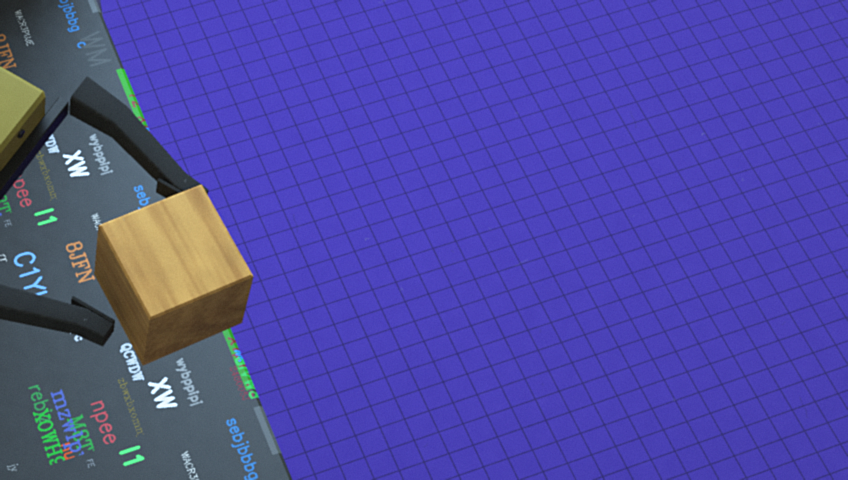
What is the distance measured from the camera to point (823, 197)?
208.9 cm

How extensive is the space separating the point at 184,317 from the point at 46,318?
0.067 metres

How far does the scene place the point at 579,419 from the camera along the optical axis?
75.81 inches

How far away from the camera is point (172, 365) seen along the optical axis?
1195mm

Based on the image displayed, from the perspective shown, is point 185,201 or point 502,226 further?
point 502,226

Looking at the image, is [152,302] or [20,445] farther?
[20,445]

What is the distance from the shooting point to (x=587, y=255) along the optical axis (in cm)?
203.9

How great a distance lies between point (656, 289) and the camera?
6.615 feet

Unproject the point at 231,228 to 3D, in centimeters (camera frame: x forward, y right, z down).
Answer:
(205.1, -19.9, -1.2)

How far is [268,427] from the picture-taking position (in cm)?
117.2

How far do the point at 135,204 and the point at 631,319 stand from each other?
834mm

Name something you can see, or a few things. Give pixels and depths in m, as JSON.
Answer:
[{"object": "cube", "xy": [172, 274], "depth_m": 0.971}]

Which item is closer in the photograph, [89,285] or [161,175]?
[161,175]

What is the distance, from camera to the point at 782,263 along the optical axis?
203.8 centimetres

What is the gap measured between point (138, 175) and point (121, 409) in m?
0.175

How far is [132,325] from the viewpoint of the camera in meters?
0.993

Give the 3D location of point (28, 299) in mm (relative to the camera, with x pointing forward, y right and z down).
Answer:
(973, -194, 29)

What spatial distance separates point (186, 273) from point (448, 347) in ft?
3.323
